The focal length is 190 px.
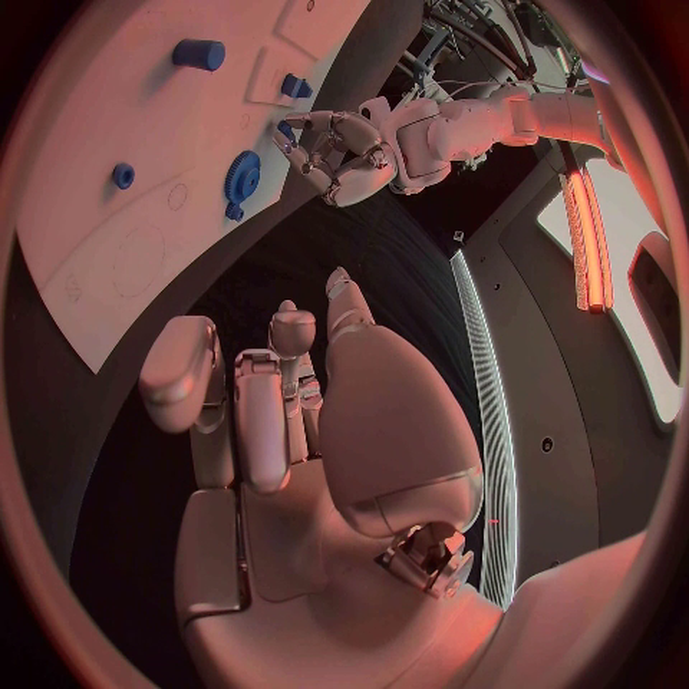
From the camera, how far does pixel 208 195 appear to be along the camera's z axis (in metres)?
0.155

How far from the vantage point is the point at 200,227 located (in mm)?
169

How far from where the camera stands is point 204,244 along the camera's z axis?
0.190 metres

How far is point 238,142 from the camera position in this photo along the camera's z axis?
14.7cm

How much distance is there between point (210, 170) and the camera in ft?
0.448

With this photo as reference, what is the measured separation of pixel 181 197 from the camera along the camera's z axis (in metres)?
0.124

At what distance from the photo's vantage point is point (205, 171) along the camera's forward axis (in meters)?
0.133

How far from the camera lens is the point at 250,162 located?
17.2 centimetres
